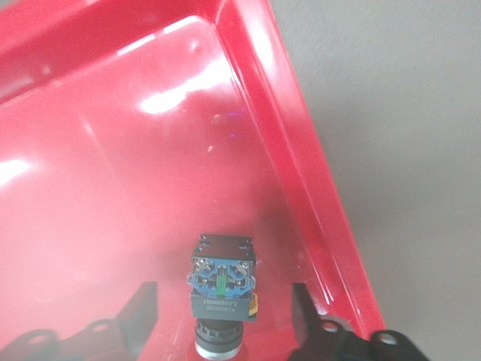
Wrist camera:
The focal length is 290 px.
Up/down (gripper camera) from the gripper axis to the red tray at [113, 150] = Up.
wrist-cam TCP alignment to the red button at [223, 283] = 0.0 centimetres to the left / 0.9 centimetres up.
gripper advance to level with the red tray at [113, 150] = 0.7 centimetres.
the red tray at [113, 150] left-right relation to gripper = Left.
